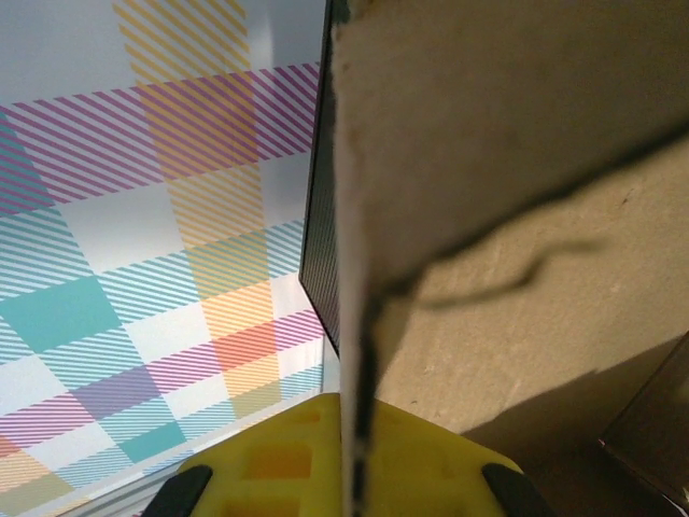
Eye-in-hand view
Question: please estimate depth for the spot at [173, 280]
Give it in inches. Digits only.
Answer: 18.3

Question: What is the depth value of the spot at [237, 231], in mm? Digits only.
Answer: 456

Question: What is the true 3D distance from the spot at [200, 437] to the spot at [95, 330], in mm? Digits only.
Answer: 370

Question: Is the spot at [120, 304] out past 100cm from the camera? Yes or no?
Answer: No

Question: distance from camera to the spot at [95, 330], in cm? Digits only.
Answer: 46.1

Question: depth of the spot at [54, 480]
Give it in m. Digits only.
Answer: 0.627

